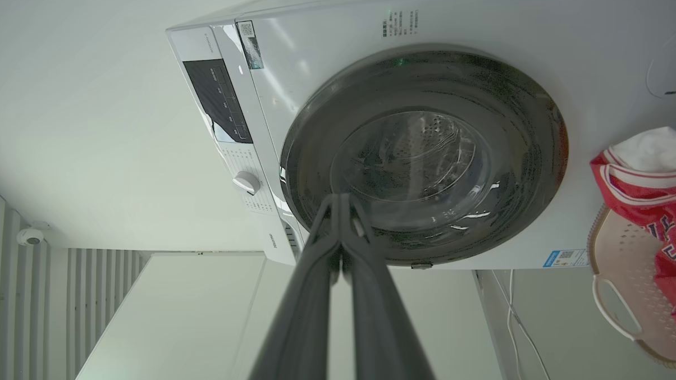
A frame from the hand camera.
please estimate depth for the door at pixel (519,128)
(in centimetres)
40.7
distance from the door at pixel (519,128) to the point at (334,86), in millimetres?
281
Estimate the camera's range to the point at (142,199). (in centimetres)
143.9
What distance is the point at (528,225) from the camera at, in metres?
0.531
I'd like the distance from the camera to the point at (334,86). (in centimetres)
37.7
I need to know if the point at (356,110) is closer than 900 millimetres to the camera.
yes
